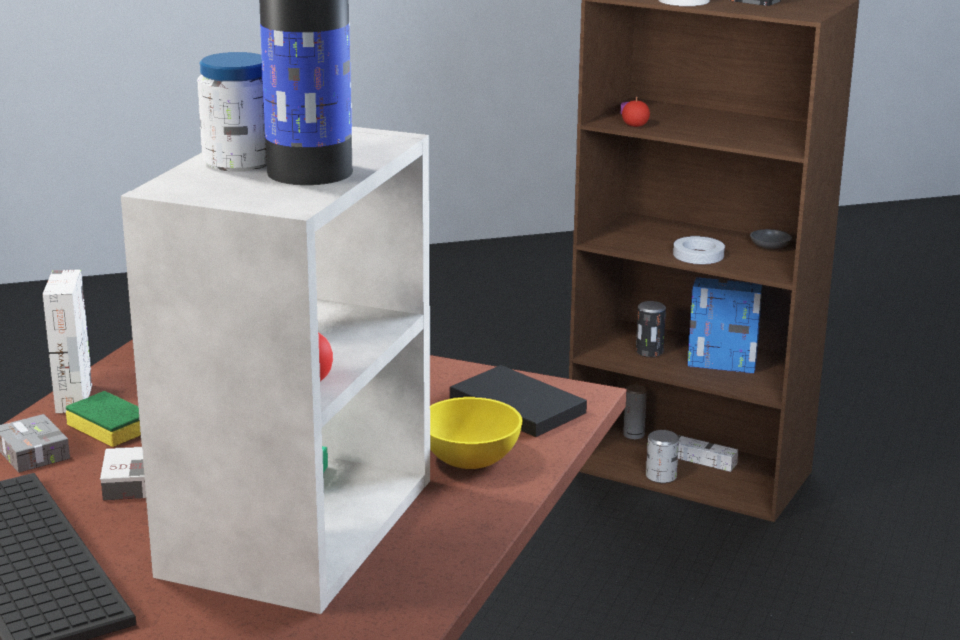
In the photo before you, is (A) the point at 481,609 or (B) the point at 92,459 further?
(A) the point at 481,609

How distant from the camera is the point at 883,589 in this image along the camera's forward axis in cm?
335.7

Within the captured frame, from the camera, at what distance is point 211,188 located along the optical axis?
156.7 centimetres

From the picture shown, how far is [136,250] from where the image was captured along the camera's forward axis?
1.559 metres

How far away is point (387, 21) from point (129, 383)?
3014mm

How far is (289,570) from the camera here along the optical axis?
64.60 inches

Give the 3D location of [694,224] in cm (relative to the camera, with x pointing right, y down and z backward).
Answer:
(51.5, -22.9, -376.5)

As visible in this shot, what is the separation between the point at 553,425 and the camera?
2046 millimetres

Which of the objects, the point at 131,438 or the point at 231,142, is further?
the point at 131,438

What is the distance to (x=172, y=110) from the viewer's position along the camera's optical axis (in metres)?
4.902

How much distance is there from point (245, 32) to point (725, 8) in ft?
6.642

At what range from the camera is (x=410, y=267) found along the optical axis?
1.798 m

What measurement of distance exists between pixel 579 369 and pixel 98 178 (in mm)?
1914

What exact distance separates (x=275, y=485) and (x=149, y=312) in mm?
217

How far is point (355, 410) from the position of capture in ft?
6.223

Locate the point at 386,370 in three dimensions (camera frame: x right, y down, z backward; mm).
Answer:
(-111, 60, -1861)

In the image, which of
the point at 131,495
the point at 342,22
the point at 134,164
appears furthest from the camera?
the point at 134,164
